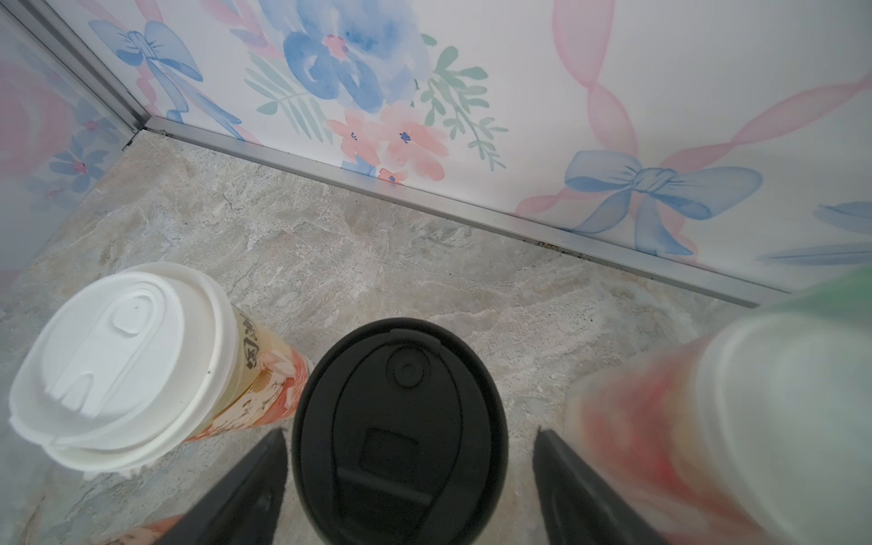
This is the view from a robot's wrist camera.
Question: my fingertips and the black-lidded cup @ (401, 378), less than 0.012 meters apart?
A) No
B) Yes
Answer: A) No

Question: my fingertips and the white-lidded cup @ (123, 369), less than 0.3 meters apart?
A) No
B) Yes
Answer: B) Yes

